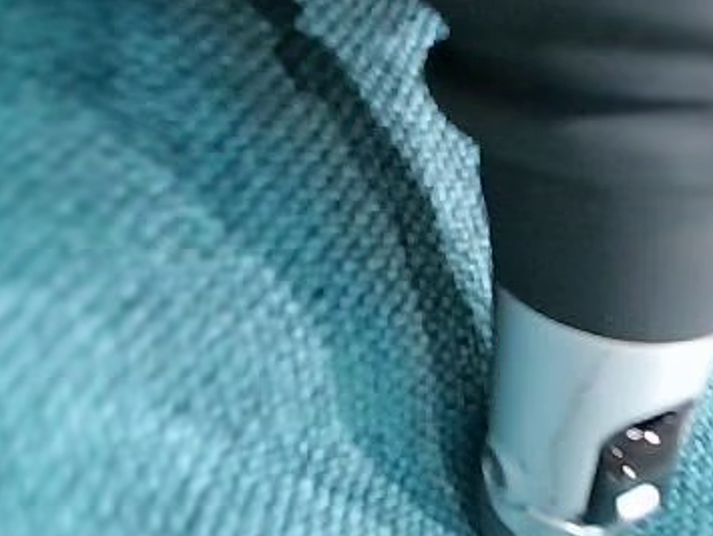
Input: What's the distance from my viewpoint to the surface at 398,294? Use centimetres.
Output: 8.9 centimetres
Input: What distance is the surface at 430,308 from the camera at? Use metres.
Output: 0.090 metres
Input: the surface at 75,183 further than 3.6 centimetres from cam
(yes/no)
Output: yes
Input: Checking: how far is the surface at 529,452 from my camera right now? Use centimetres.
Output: 8.0 centimetres
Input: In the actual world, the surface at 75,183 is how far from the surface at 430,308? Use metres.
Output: 0.052 metres
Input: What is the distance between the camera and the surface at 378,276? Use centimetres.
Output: 8.9 centimetres
